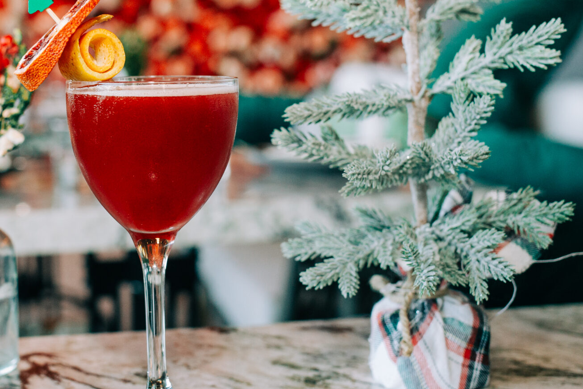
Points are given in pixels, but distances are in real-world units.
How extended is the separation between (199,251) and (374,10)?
1721 mm

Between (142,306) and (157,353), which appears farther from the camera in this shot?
(142,306)

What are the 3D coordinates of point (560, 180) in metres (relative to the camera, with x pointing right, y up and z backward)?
(0.48, 0.03, -1.58)

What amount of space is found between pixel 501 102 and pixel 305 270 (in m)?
1.54

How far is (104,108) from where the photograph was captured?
0.54 meters

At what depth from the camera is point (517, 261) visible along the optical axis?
0.66 meters

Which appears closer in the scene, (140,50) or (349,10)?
(349,10)

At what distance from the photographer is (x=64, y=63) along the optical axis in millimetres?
570

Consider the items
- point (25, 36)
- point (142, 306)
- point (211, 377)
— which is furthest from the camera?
point (25, 36)

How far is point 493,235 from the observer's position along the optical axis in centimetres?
60

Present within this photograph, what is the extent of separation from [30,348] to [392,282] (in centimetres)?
33

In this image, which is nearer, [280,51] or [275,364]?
[275,364]

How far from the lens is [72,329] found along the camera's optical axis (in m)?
2.43

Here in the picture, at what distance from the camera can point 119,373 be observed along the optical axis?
0.68m

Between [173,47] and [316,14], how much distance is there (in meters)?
3.94

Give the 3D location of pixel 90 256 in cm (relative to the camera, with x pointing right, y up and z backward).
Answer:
(-48, -15, -197)

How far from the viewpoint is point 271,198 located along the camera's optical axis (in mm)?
1403

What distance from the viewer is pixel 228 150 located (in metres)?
0.59

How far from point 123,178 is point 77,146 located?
0.14 ft

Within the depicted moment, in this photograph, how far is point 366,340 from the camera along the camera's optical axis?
0.77 meters

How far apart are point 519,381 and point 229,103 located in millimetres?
313

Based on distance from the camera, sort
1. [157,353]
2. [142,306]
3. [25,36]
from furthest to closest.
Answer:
1. [25,36]
2. [142,306]
3. [157,353]

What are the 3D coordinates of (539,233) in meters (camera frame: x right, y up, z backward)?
(0.17, -0.03, -0.63)
